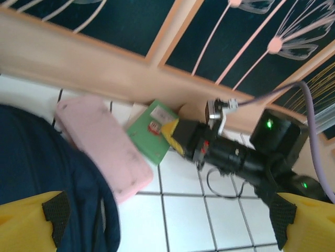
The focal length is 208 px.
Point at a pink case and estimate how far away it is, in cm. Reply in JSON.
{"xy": [99, 147], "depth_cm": 34.5}
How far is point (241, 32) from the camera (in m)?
0.395
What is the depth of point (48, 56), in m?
0.375
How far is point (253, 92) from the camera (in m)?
0.539
